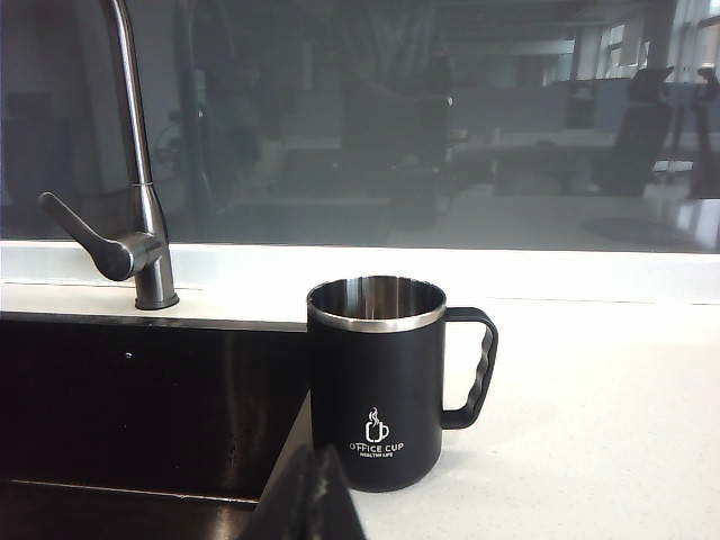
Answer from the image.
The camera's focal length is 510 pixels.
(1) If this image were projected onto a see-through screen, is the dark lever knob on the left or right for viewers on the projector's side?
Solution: left
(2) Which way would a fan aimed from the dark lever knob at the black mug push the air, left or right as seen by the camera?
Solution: right
